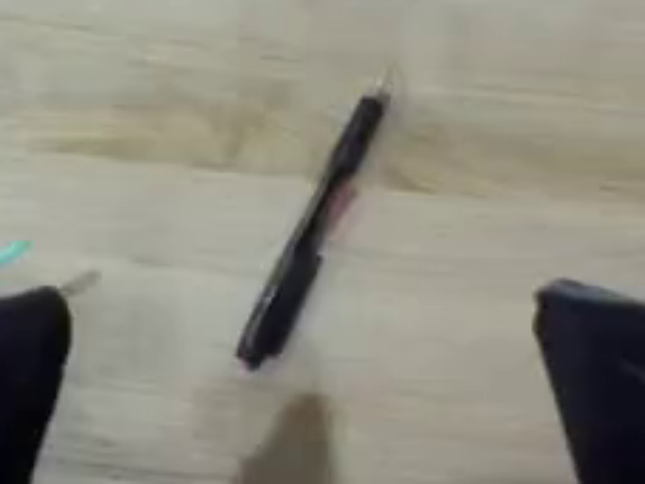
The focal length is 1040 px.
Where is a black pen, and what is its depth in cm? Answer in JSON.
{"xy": [292, 275], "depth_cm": 43.4}
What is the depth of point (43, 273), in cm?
44.9
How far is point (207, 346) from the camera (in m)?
0.436
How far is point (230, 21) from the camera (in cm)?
47.6
